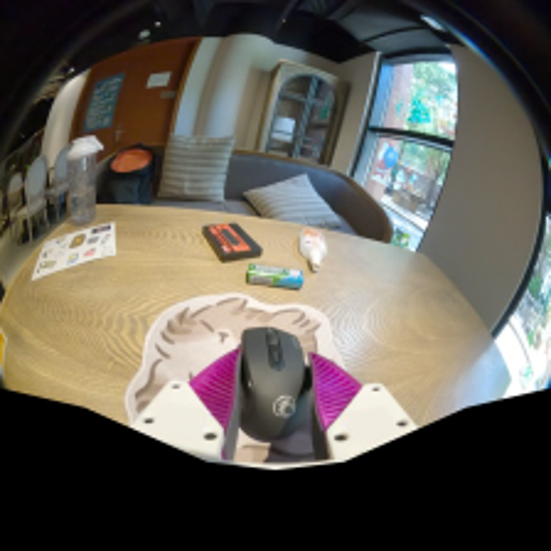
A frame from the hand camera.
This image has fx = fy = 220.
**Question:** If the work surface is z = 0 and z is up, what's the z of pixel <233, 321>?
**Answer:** around 0 centimetres

